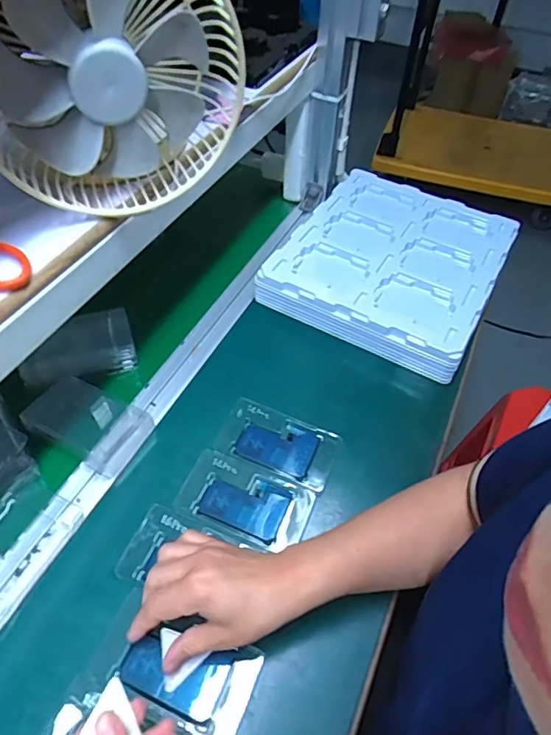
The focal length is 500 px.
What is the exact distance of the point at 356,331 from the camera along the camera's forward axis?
63.8 centimetres

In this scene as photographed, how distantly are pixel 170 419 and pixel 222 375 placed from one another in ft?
0.284

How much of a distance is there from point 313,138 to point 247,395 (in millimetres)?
439

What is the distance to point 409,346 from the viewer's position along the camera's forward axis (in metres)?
0.610

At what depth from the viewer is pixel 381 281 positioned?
26.21 inches

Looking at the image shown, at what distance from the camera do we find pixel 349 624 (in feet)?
1.427

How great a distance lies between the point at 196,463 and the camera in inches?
20.76

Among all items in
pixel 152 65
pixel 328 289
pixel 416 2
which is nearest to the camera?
pixel 152 65

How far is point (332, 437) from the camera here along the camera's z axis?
0.554 metres

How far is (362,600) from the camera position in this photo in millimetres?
443

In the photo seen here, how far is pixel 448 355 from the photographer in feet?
1.939

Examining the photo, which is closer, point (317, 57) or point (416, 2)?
point (317, 57)

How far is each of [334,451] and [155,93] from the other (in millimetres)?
377

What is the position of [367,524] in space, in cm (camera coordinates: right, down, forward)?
(8.0, 13.7, 43.4)

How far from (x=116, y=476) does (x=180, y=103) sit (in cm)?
35.6

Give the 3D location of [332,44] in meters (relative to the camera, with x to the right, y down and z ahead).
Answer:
(0.077, -0.435, 0.673)

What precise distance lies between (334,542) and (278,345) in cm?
30.3

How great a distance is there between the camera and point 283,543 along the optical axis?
48.1 centimetres

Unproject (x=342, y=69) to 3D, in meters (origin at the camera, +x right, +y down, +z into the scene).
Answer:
(0.095, -0.421, 0.706)

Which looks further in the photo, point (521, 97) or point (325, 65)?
point (521, 97)

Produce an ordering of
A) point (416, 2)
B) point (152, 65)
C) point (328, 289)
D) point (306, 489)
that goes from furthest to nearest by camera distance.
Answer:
1. point (416, 2)
2. point (328, 289)
3. point (306, 489)
4. point (152, 65)

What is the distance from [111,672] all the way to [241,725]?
4.40 inches

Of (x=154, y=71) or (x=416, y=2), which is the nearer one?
(x=154, y=71)
